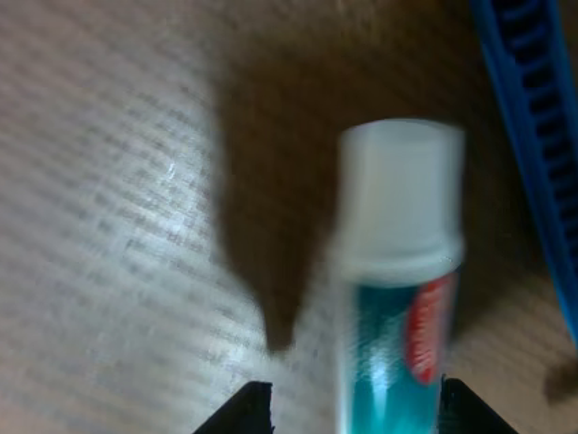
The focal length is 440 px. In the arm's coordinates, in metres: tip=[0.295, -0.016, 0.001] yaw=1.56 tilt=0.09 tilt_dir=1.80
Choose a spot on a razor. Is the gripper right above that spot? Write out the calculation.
Razor: pixel (518, 22)
Where the gripper would land: (338, 399)
Gap right in the image ≈ 0.029 m
Gap up in the image ≈ 0.074 m
Image right, in the arm's axes = (cos(yaw), sin(yaw)) = (cos(1.56), sin(1.56)) = (0.011, 1.000)
Image up, in the arm's axes = (-sin(yaw), cos(yaw)) = (-1.000, 0.011)
Move = gap right × image right + gap up × image up = 0.029 × (0.011, 1.000) + 0.074 × (-1.000, 0.011) = (-0.074, 0.030) m
Target = tip + move = (0.295, -0.016) + (-0.074, 0.030) = (0.221, 0.014) m
Distance to move = √((-0.074)² + 0.030²) = 0.080 m
Lined up (within 0.02 m)? 0.080 ≥ 0.02, so no
